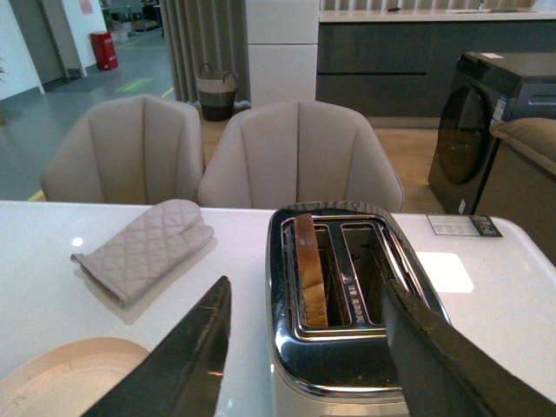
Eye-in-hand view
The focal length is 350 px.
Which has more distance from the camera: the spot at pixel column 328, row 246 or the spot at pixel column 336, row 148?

The spot at pixel column 336, row 148.

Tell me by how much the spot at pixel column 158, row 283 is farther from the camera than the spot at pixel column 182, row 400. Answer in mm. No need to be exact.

526 millimetres.

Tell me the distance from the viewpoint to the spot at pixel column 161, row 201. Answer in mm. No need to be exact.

1010 millimetres.

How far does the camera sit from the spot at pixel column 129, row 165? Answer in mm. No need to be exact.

994 millimetres.

